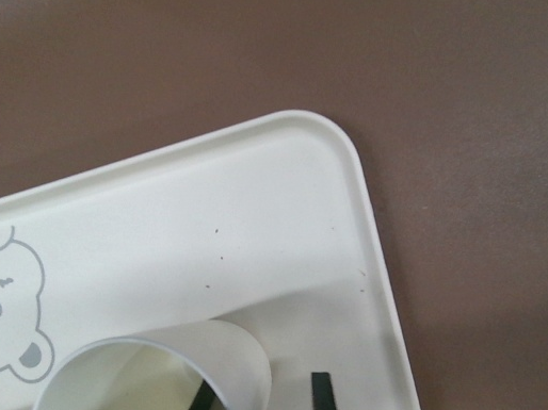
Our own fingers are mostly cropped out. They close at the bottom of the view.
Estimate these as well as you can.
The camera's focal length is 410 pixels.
Input: What's the spacing between the jaw tips and the tray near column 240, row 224? No need to be exact. Use a full sentence.
Output: The distance separating the tray from the fingertips is 9 cm.
